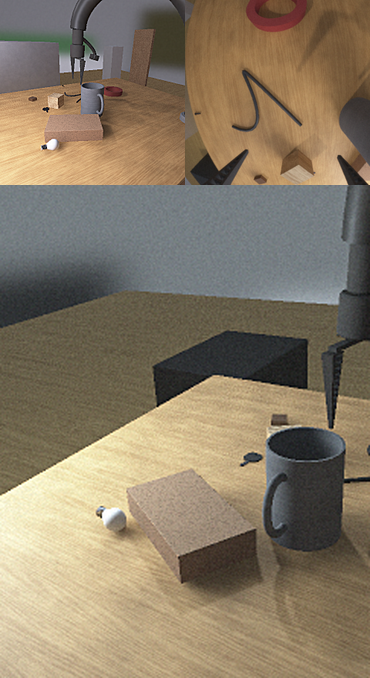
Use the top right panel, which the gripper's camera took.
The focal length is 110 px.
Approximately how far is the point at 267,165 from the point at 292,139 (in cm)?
10.3

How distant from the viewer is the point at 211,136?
23.7 cm

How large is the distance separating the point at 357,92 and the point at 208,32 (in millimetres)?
364

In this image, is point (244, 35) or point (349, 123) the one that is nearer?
point (349, 123)

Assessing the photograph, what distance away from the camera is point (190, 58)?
221mm

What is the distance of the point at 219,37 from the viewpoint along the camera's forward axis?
200 millimetres

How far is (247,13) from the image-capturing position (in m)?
0.160

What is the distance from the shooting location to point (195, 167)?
922 millimetres

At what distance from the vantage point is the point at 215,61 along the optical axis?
0.681ft

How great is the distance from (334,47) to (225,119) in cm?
26.7

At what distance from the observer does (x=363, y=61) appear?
0.156m

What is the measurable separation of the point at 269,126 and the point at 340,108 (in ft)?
0.472

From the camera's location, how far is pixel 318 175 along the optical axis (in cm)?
20.1

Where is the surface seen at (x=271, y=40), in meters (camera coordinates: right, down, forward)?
(-0.014, -0.096, 0.183)

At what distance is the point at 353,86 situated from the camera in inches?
6.54

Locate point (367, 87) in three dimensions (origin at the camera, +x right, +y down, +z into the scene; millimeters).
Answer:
(176, -19, 160)

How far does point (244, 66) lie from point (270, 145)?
0.560 ft

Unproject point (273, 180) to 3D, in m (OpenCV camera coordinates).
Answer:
(-0.021, 0.243, 0.225)

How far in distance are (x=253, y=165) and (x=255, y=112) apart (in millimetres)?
149
